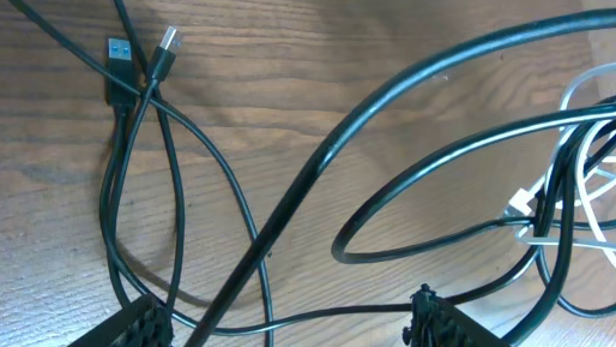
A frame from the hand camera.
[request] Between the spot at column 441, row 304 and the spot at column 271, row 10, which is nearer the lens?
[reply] The spot at column 441, row 304.
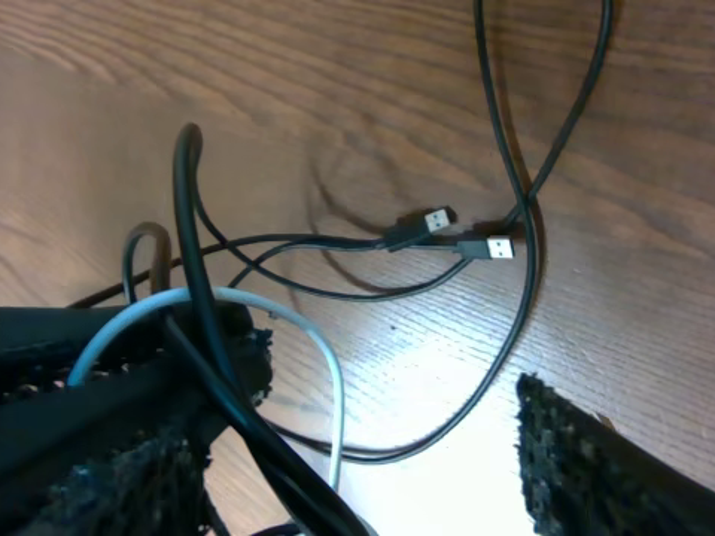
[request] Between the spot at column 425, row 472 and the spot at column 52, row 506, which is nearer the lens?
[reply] The spot at column 52, row 506.
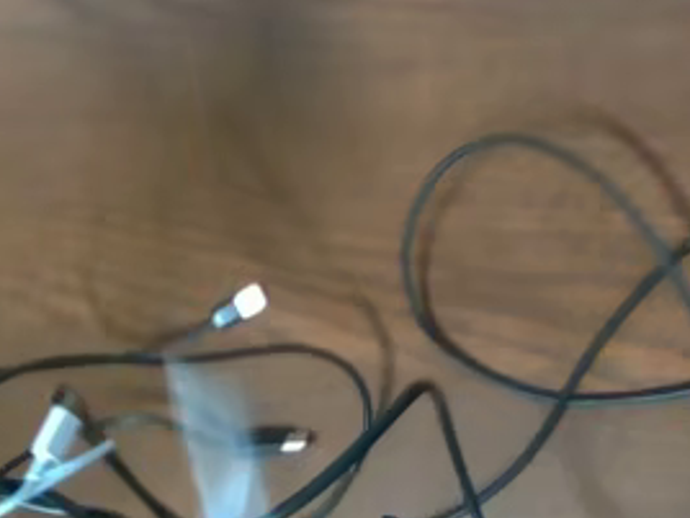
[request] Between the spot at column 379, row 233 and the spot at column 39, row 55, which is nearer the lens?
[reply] The spot at column 379, row 233.
